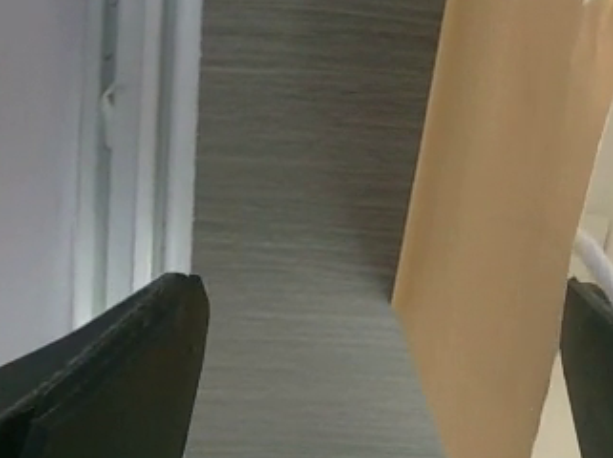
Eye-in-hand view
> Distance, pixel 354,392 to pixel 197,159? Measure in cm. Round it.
15
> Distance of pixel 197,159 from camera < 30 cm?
No
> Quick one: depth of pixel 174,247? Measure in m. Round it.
0.41
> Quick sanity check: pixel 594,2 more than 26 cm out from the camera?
No
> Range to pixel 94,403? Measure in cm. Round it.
10
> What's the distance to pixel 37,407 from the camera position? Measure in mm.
87
